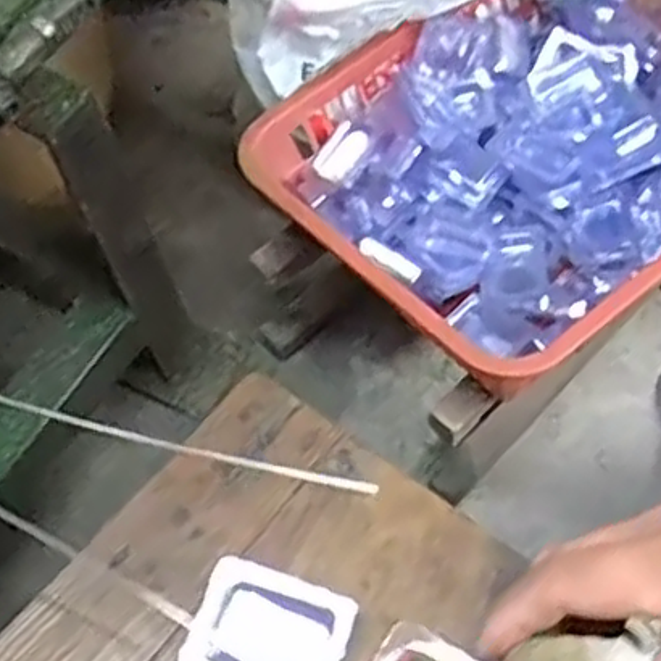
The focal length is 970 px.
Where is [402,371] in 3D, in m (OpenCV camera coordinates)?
(0.090, 0.051, 1.199)

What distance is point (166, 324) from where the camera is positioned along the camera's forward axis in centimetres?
112.3

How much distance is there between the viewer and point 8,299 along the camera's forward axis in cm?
130.8

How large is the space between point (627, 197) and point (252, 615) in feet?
1.999

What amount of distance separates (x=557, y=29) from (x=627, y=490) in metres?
0.524

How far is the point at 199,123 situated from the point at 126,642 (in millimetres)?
1046

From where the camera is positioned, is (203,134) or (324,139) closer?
(324,139)

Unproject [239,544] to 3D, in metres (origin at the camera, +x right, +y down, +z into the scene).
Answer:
(-0.057, 0.135, 0.613)

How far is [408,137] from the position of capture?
0.957m

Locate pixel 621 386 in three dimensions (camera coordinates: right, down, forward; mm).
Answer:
(356, 68, 1164)

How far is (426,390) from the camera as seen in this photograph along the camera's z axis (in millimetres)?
1202

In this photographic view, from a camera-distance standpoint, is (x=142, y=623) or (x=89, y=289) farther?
(x=89, y=289)

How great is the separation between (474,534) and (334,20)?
0.499 m

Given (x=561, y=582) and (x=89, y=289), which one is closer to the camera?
(x=561, y=582)

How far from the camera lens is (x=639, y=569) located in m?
0.269

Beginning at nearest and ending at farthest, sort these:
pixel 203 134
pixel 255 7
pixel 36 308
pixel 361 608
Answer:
pixel 361 608
pixel 255 7
pixel 36 308
pixel 203 134

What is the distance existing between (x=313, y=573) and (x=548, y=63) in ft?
2.075

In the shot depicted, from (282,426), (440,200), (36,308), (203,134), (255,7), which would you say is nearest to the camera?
(282,426)

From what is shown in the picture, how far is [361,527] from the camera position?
0.622 metres

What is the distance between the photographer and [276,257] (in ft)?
3.441

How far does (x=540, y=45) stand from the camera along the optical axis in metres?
1.047

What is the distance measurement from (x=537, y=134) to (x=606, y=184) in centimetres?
8.5

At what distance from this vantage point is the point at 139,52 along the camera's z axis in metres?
1.481
